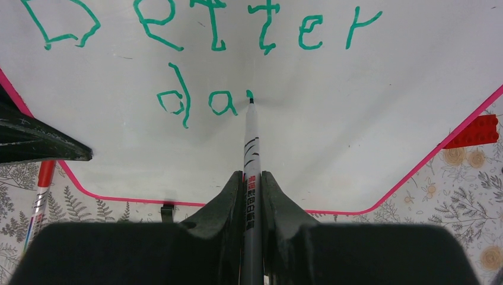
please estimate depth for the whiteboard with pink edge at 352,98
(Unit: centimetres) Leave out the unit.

19

